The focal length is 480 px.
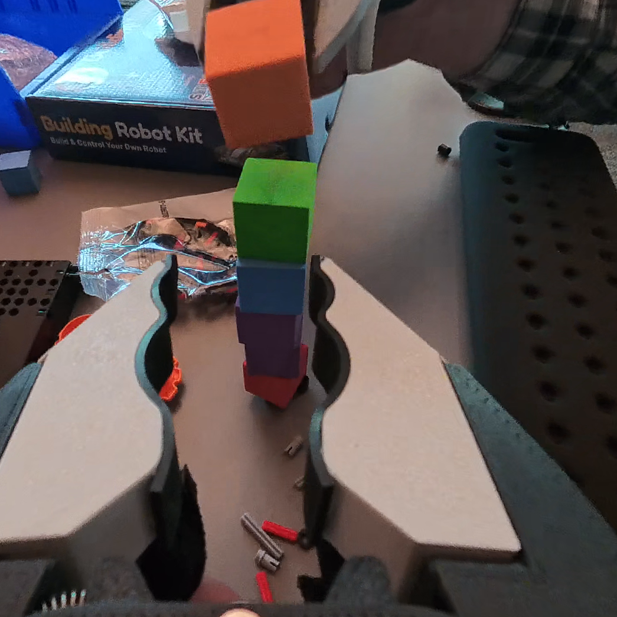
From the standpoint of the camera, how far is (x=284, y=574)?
199 millimetres

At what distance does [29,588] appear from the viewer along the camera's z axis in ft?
0.173

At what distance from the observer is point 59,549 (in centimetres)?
5.8

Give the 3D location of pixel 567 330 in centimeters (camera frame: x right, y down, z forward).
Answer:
(12.9, 1.2, 26.5)

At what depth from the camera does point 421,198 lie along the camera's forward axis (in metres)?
0.373

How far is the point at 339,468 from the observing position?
0.073m

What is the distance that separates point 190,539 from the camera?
0.197 m

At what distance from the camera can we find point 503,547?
6.6 centimetres

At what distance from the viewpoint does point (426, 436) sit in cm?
8.0

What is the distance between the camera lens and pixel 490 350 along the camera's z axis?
0.261m
